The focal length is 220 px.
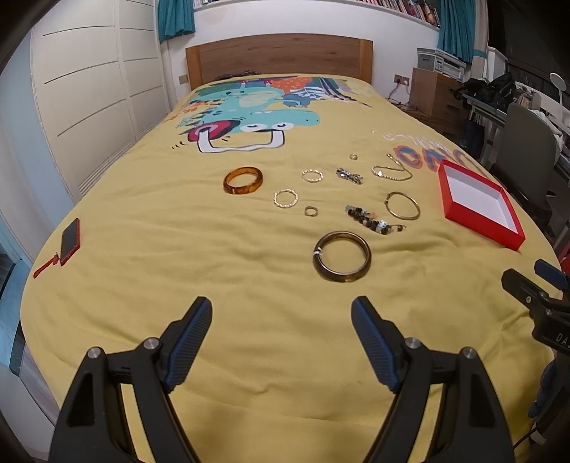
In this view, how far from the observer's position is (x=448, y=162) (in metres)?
0.395

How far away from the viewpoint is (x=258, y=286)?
10.01 inches

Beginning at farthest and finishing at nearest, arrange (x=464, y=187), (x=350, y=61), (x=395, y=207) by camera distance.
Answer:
1. (x=350, y=61)
2. (x=464, y=187)
3. (x=395, y=207)

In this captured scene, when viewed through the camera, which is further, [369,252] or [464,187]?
[464,187]

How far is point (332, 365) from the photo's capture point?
18.3 cm

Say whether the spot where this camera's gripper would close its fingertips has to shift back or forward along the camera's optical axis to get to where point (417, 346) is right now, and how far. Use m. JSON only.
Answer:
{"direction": "back", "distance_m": 0.063}

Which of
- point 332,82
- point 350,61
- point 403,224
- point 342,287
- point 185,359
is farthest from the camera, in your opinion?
point 350,61

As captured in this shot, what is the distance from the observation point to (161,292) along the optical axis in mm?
251

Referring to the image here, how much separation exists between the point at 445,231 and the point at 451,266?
7.5 cm

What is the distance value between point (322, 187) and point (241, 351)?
29.2 centimetres

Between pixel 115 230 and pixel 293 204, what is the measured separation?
0.352 metres

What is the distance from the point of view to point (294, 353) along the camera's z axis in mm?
196

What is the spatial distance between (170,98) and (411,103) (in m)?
2.252

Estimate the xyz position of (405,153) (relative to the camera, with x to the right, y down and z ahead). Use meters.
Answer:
(0.323, -0.225, 0.474)

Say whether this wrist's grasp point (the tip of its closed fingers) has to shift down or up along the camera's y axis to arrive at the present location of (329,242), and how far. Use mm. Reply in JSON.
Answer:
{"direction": "up", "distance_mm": 31}

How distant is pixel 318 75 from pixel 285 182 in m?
1.383

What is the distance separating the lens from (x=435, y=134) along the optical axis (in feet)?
2.142

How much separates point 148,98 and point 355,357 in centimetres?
192.7

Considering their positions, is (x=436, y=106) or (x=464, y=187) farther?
(x=436, y=106)

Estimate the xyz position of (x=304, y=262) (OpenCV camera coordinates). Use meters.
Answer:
(0.027, 0.028, 0.273)

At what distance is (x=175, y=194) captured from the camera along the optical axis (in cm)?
39.5

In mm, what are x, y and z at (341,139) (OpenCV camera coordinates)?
(156, -264, 517)

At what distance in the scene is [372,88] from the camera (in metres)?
1.180

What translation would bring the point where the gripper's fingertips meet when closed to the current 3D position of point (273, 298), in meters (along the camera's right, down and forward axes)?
(-0.010, 0.032, 0.112)

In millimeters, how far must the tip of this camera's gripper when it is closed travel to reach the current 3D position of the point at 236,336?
116

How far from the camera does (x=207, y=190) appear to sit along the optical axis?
39.0cm

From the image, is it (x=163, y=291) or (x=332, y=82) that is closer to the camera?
(x=163, y=291)
